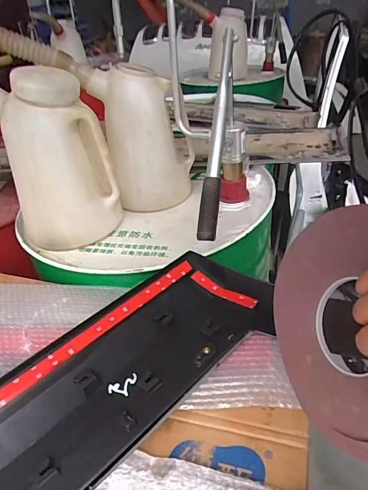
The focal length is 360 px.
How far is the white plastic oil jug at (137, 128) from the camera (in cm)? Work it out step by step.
Opposite edges: (118, 62), (168, 208)
True span: about 31.5 cm
Span in pixels = sqrt((168 - 118)^2 + (208 - 62)^2) = 154 px
Distance = focal length * true span / span in pixels = 360 * 31.5 / 154 = 73.6 cm
